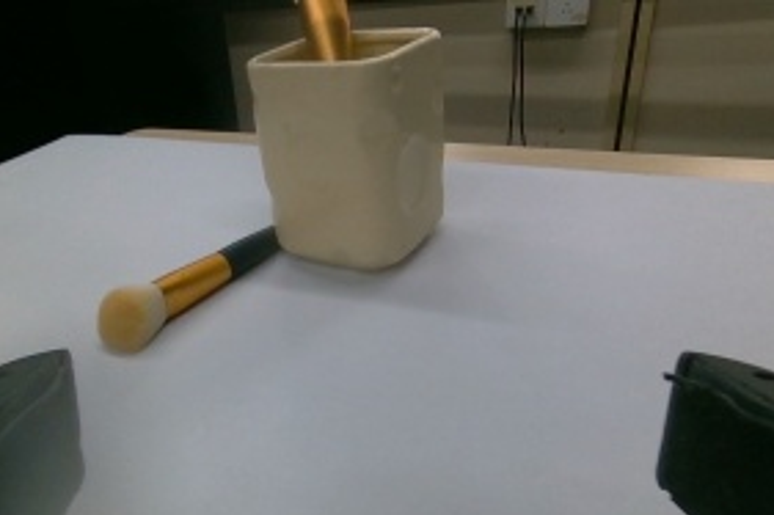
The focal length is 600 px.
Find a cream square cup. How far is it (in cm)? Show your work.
Pixel: (348, 117)
Edge pixels: (344, 62), (358, 268)
Span in pixels = sqrt((358 - 344)**2 + (268 - 62)**2) = 206 px
Physical span ~ 10.2 cm
Depth = focal length * physical span / span in pixels = 600 * 10.2 / 206 = 29.7 cm
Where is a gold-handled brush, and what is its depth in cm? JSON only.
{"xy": [141, 307], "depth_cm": 28.5}
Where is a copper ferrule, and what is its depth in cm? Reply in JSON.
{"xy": [199, 279], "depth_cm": 31.6}
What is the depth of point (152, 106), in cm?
134.6
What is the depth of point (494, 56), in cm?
139.0
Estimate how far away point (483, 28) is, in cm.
136.9
